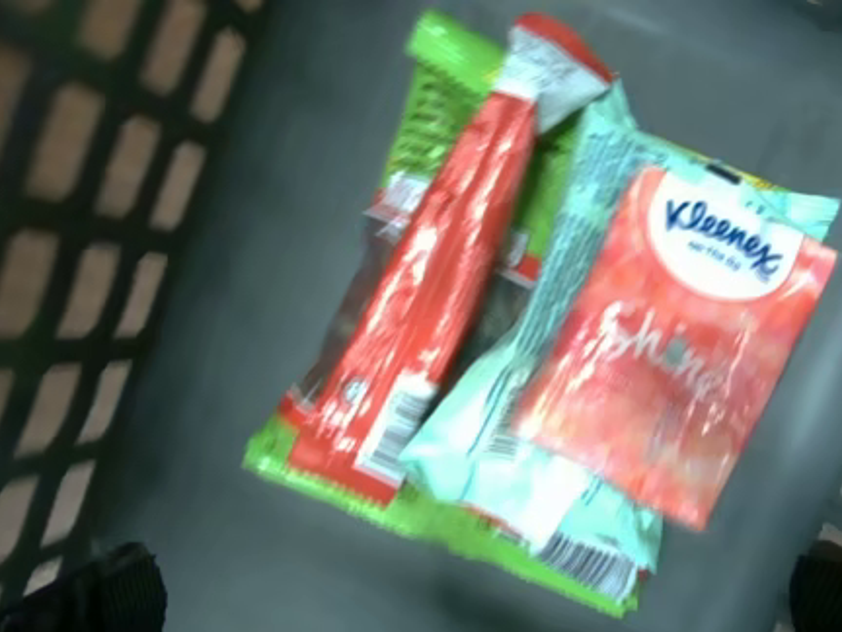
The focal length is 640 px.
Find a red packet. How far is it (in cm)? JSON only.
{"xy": [646, 398], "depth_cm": 14.6}
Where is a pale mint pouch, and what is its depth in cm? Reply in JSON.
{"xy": [482, 469], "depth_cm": 17.9}
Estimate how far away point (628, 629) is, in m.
0.22
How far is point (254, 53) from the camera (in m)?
0.21
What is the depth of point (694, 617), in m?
0.22
